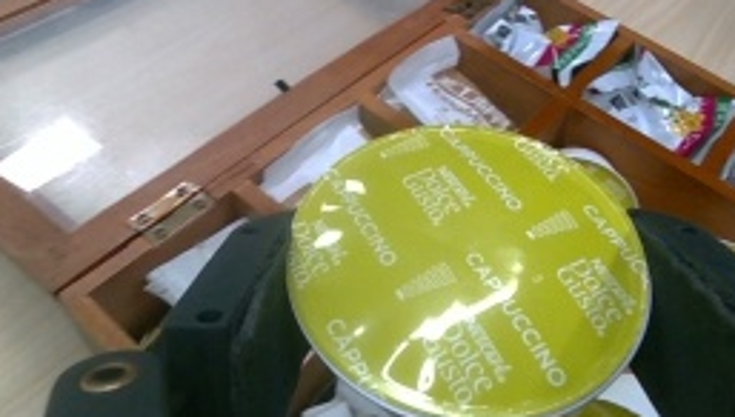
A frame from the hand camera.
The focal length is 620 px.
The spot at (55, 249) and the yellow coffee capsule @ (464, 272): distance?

15.8cm

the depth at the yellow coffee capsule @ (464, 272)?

8.9cm

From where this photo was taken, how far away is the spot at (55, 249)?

20.1cm

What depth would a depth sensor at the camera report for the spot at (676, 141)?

26.2cm

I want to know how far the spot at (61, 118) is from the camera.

29.2cm

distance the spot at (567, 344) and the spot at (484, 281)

1.4cm

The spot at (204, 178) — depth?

21.8cm

